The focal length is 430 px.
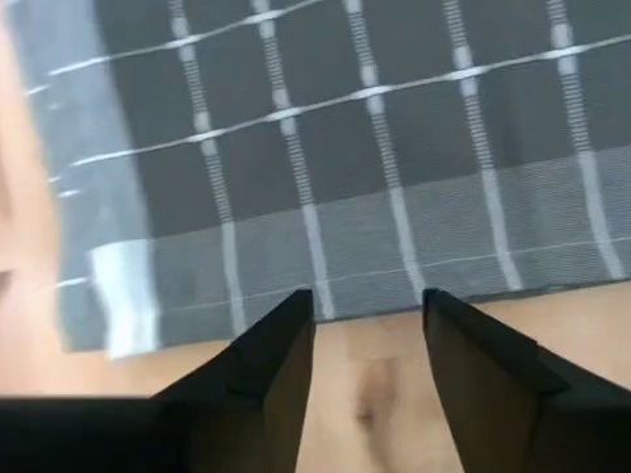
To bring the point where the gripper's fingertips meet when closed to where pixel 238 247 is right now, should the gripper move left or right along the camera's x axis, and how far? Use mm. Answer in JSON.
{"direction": "left", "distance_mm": 44}

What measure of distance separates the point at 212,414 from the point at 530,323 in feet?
0.44

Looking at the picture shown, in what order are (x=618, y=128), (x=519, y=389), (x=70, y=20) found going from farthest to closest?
(x=70, y=20) → (x=618, y=128) → (x=519, y=389)

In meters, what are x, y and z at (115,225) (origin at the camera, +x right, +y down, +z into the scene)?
(-0.078, -0.004, 0.168)

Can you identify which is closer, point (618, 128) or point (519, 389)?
point (519, 389)

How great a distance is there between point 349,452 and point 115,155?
14.4 centimetres

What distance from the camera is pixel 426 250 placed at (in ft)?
0.48

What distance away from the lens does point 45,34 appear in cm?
16.5

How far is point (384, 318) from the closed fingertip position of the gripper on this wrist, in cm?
4.5

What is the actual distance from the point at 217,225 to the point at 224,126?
3.6 centimetres

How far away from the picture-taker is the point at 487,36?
0.438 ft

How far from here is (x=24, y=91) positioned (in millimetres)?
169

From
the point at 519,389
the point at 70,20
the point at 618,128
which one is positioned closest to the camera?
the point at 519,389

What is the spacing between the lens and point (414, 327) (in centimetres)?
14.9

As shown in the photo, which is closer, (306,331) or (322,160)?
(306,331)

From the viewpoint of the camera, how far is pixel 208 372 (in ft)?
0.20

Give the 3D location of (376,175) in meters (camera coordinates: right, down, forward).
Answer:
(0.021, -0.021, 0.146)

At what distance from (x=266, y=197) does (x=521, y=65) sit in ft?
0.32

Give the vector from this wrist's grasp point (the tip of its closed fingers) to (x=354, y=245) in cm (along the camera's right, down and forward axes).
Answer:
(-0.1, -1.5, 4.1)

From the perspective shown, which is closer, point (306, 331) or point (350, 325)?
point (306, 331)

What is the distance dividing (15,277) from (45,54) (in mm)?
91

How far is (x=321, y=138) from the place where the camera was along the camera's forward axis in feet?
0.49

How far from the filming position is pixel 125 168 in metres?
0.16

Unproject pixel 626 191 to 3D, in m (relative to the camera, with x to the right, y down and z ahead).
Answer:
(0.100, -0.015, 0.130)

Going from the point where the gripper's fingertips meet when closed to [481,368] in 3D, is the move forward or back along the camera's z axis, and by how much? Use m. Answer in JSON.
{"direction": "back", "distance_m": 0.036}

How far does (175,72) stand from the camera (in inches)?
6.15

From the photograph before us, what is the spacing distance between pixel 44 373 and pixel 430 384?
15.9 cm
